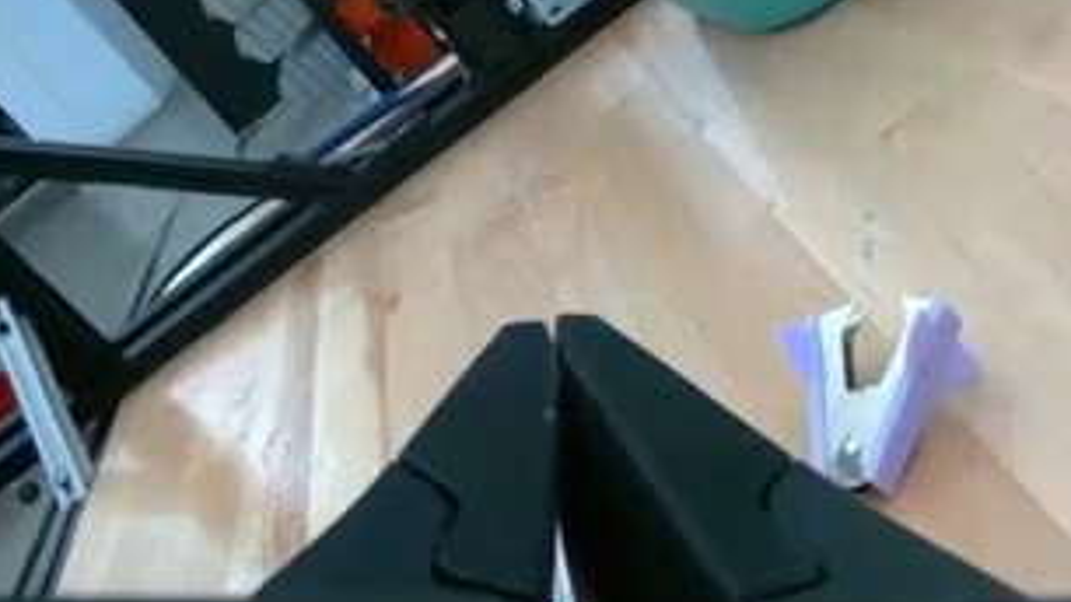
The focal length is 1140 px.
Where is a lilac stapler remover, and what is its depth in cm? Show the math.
Pixel: (862, 421)
Edges: (810, 411), (975, 377)
Size in the image = √((975 - 810)² + (411 - 377)²) = 168 px
Physical size ≈ 4.5 cm
Depth = focal length × physical size / size in the image = 1140 × 4.5 / 168 = 30.5 cm
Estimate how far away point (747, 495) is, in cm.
6.9
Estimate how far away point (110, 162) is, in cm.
73.8
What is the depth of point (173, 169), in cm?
74.4
